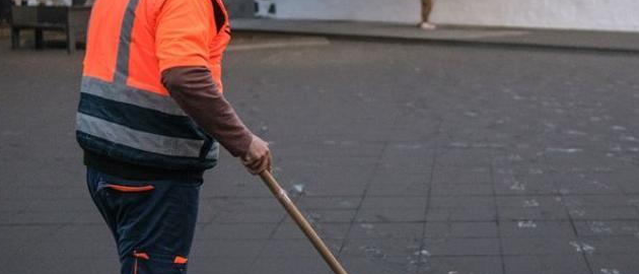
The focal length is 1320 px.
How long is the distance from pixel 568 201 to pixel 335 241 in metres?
1.57

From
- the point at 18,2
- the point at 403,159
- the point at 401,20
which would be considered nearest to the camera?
the point at 403,159

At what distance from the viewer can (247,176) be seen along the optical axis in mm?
8289

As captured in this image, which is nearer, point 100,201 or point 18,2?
point 100,201

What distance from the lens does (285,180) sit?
26.7 ft

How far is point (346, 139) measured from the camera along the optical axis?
985cm

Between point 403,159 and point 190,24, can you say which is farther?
point 403,159

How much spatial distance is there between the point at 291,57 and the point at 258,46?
2.18 meters

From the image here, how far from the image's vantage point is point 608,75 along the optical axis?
1533 centimetres

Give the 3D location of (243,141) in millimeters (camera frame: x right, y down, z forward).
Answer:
(-196, 12, 3474)

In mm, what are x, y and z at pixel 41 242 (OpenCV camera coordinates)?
(-1337, 509, 6499)

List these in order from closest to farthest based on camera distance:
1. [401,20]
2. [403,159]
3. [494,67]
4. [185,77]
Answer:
[185,77], [403,159], [494,67], [401,20]

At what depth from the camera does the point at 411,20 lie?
26.6 m

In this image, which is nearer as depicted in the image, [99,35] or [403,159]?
[99,35]

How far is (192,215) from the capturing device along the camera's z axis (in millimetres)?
3616

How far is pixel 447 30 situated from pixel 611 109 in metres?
12.1

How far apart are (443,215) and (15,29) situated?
14.8m

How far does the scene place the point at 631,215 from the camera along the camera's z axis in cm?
687

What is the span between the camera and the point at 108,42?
3.50 m

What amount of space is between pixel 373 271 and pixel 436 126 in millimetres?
4849

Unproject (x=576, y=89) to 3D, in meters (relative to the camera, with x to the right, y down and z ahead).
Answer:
(2.67, -0.49, 13.53)

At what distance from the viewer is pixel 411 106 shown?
12.1 m

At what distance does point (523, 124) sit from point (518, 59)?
292 inches
